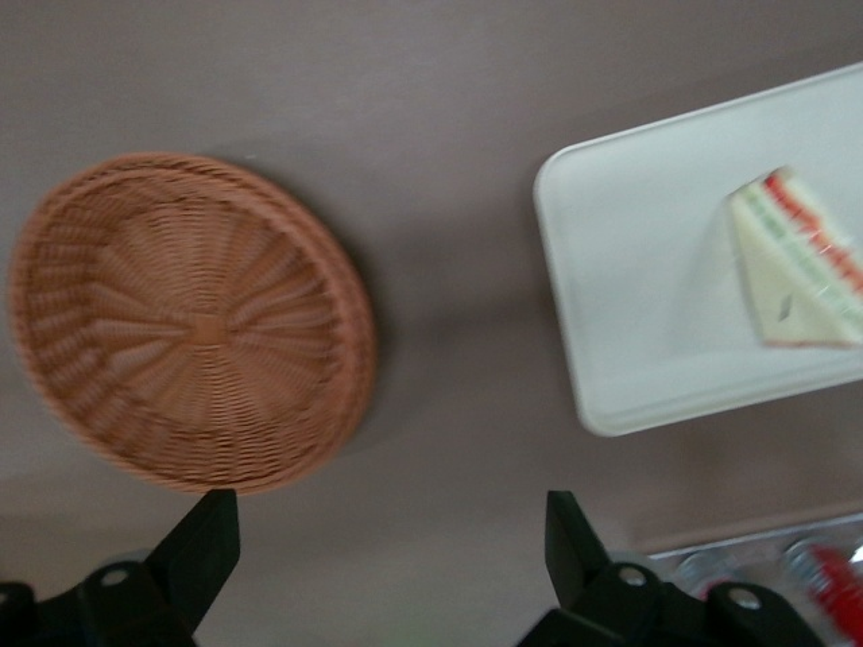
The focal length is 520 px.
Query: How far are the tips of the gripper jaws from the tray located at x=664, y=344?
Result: About 0.378 metres straight-line.
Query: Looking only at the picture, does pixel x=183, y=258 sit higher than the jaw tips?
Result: Yes.
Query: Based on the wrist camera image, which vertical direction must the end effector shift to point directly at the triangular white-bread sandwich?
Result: Shift up.
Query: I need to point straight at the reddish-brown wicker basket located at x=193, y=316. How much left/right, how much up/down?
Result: Needs 0.197 metres to the left and 0.016 metres up to point at the reddish-brown wicker basket.
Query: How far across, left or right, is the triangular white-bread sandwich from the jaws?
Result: Something like 0.287 metres to the right.
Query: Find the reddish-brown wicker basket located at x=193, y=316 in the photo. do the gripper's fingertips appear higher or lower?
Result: The gripper's fingertips are lower in the photo.
